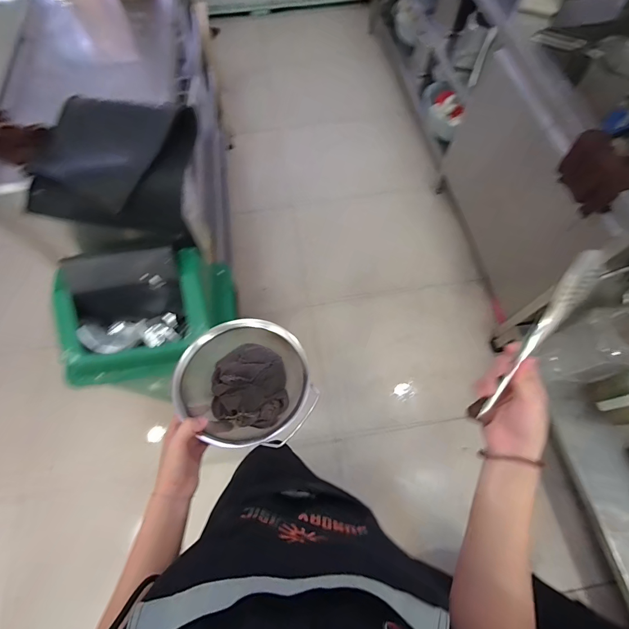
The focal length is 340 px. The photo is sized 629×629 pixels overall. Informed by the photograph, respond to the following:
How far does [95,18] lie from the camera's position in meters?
1.070

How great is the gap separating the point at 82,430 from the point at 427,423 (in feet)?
4.484

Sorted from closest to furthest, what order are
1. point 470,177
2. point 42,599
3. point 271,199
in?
point 42,599
point 470,177
point 271,199

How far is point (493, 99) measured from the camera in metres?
1.365

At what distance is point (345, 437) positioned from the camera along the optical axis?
1368 mm

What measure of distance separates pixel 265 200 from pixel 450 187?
942mm

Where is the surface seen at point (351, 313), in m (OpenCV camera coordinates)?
(0.180, -0.007, 1.661)

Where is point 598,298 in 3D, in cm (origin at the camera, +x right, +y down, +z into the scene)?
(92.5, -5.2, 110.6)

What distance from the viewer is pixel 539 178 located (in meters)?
1.383

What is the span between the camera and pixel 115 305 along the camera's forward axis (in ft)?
2.990

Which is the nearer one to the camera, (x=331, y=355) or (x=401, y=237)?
(x=331, y=355)

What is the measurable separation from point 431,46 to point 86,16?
1.534 meters

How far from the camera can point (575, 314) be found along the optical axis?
3.950 ft

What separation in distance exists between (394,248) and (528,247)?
2.071ft

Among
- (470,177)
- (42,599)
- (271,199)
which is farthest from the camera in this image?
(271,199)

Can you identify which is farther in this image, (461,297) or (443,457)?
(461,297)

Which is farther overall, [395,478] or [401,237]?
[401,237]

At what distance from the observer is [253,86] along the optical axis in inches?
75.48

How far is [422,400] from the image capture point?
1356 mm

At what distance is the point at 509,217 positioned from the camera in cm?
151.4

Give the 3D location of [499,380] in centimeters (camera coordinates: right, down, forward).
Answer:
(21.9, 7.8, 40.2)

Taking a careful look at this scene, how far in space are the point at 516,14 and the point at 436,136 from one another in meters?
0.550

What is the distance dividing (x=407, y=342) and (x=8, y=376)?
1.660m
